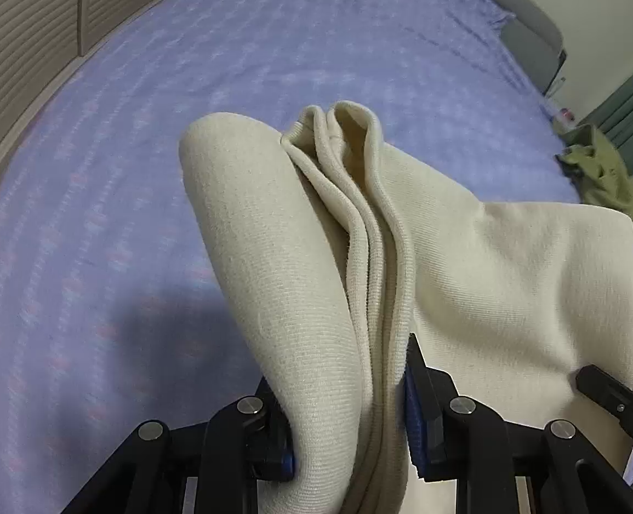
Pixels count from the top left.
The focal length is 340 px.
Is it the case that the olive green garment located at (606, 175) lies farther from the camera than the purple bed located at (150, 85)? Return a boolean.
True
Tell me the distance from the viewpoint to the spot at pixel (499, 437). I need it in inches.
2.3 inches.
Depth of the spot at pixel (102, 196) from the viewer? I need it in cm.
32.5 centimeters.
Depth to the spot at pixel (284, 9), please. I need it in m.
0.689 meters.
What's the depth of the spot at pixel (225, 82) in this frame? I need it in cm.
47.3 centimeters.
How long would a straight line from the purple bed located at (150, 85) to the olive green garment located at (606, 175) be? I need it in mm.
1358 millimeters.
